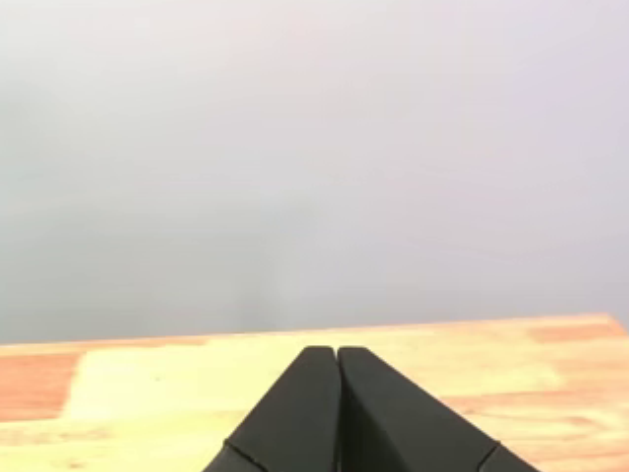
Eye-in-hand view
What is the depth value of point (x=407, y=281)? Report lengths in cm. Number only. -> 110.3
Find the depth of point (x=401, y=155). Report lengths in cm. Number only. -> 103.8
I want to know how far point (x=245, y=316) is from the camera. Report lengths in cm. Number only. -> 110.3
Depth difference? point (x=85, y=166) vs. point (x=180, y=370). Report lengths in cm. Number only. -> 52.0
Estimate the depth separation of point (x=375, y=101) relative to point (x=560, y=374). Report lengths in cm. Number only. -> 53.0
